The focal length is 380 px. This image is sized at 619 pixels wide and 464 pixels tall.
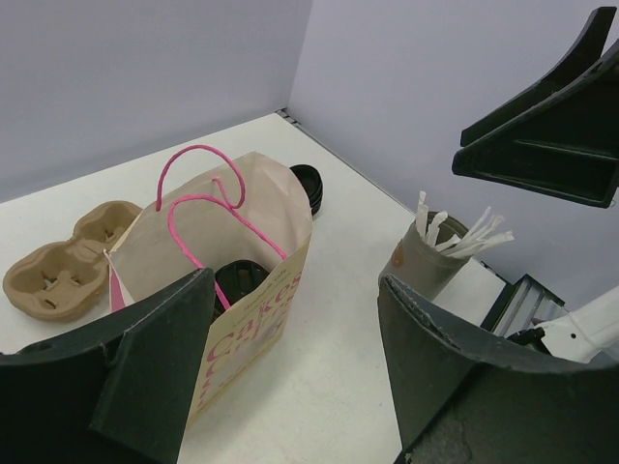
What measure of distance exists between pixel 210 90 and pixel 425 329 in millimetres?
839

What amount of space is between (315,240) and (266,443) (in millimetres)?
371

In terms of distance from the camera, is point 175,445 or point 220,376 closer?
point 175,445

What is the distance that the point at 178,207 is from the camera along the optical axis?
374mm

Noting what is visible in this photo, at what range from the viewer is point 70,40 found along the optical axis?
0.554 meters

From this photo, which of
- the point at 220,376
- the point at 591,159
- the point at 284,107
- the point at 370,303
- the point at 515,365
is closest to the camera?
the point at 515,365

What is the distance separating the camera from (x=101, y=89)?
2.088 ft

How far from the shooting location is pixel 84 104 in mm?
633

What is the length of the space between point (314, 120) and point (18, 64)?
2.160 feet

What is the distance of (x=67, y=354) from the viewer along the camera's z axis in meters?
0.067

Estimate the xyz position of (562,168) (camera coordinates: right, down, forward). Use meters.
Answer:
(0.148, -0.039, 0.218)

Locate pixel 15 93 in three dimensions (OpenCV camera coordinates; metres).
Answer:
(-0.424, -0.208, 0.547)

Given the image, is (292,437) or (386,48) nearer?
(292,437)

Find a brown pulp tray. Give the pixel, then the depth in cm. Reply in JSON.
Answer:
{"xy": [63, 275], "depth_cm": 53.3}

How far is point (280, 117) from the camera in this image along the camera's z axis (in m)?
1.002

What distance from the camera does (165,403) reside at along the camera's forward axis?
10.3 centimetres

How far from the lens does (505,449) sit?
58mm

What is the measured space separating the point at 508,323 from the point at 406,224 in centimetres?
28.2
